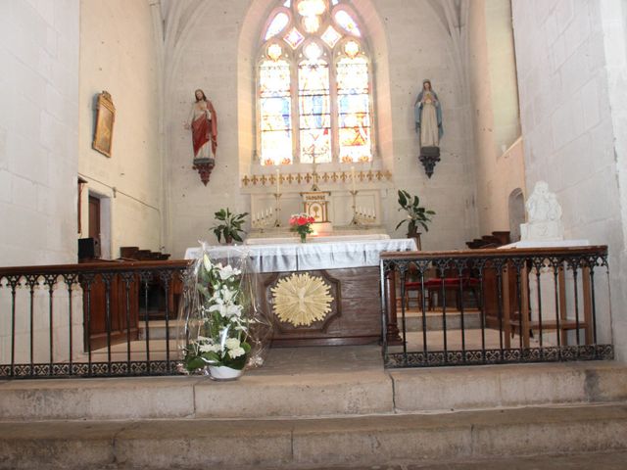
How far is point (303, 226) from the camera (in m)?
6.867
